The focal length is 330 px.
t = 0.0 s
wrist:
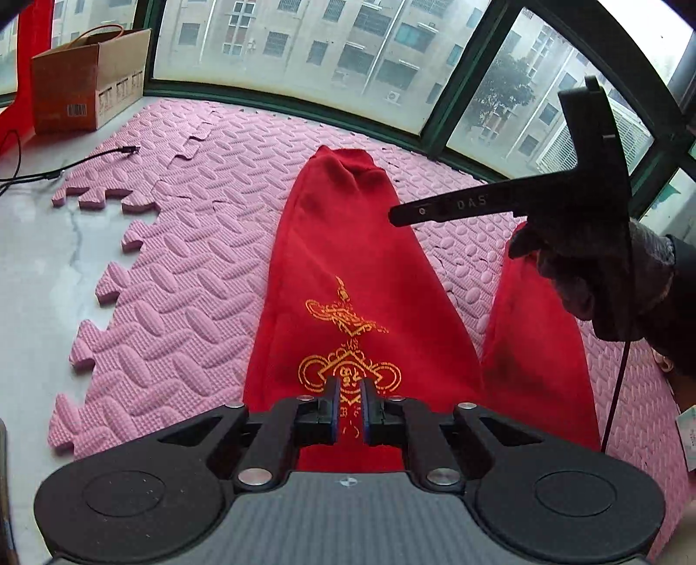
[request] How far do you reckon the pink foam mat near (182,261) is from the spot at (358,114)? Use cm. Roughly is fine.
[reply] 49cm
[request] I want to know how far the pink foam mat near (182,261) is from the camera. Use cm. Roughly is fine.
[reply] 23cm
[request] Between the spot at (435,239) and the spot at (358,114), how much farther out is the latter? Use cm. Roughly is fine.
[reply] 19cm
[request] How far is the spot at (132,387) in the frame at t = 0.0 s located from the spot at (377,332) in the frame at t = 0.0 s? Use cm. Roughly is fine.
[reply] 16cm
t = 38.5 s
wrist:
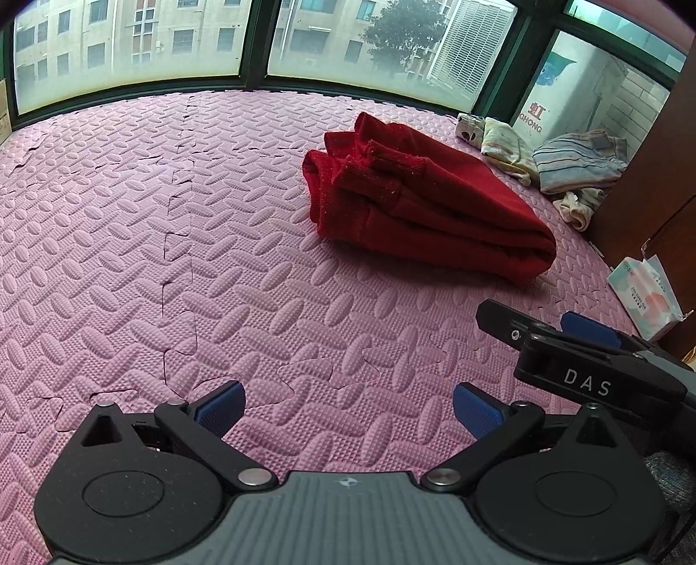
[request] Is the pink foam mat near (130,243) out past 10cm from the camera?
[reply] yes
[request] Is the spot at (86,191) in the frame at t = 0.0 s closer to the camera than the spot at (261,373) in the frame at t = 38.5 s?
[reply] no
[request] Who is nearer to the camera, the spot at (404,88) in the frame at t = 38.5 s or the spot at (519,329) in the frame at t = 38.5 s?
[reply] the spot at (519,329) in the frame at t = 38.5 s
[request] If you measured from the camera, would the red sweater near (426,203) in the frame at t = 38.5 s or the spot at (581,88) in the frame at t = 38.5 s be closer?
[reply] the red sweater near (426,203) in the frame at t = 38.5 s
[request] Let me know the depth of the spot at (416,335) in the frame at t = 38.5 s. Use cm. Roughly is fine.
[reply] 23cm
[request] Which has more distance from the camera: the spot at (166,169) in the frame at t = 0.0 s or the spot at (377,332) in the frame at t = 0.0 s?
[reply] the spot at (166,169) in the frame at t = 0.0 s
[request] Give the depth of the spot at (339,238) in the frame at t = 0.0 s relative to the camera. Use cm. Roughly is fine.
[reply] 28cm
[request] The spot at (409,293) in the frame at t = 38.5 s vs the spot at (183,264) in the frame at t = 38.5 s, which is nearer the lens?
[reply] the spot at (183,264) in the frame at t = 38.5 s
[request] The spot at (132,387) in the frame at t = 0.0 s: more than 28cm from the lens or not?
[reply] no
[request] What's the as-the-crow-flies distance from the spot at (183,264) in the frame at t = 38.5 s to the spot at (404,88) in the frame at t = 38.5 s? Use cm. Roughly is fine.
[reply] 72cm
